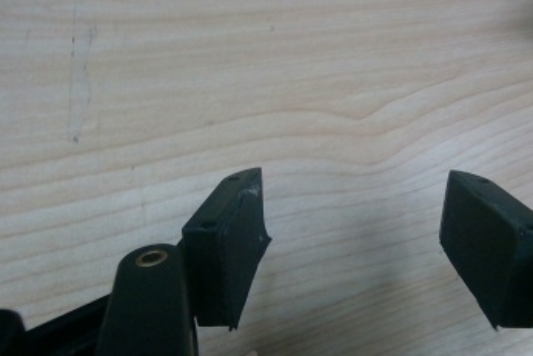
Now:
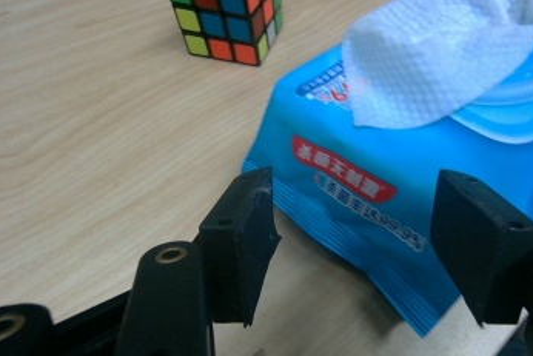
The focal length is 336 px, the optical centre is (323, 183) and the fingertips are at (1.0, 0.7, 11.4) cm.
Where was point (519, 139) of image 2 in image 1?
out of view
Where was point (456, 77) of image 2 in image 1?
out of view
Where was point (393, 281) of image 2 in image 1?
out of view
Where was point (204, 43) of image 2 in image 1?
out of view
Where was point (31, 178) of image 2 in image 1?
[378, 156]
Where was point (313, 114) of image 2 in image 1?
out of view
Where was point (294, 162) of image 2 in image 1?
out of view
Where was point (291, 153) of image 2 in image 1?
out of view
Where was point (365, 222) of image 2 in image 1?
out of view
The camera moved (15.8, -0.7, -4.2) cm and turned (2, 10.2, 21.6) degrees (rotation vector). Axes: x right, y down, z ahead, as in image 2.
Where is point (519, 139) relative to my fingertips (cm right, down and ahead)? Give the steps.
Match in image 1: out of view, so can't triangulate
Estimated depth ≈ 12.9 cm
Right of the camera = (x - centre x) · depth / focal length = (519 - 323) · 12.9 / 336 = 7.5 cm
Down from the camera = (y - centre y) · depth / focal length = (139 - 183) · 12.9 / 336 = -1.7 cm
Offset = (right, down, depth) - fingertips = (7.5, -1.7, 12.9) - (1.0, 0.7, 11.4) = (6.5, -2.4, 1.5) cm
Between the fingers? no
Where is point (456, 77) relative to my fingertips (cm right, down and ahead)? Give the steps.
Match in image 1: out of view, so can't triangulate
Estimated depth ≈ 13.4 cm
Right of the camera = (x - centre x) · depth / focal length = (456 - 323) · 13.4 / 336 = 5.3 cm
Down from the camera = (y - centre y) · depth / focal length = (77 - 183) · 13.4 / 336 = -4.2 cm
Offset = (right, down, depth) - fingertips = (5.3, -4.2, 13.4) - (1.0, 0.7, 11.4) = (4.3, -4.9, 2.0) cm
Between the fingers? no
